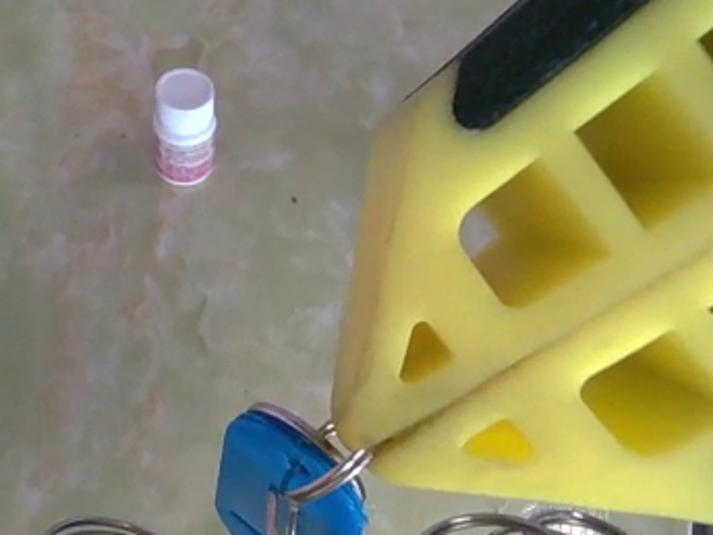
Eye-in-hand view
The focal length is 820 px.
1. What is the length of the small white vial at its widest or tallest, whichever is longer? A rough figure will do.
Approx. 6 centimetres
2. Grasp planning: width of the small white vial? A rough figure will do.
Approx. 3 centimetres
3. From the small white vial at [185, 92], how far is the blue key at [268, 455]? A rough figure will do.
Approx. 27 centimetres
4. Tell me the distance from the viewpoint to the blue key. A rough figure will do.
Approx. 10 centimetres
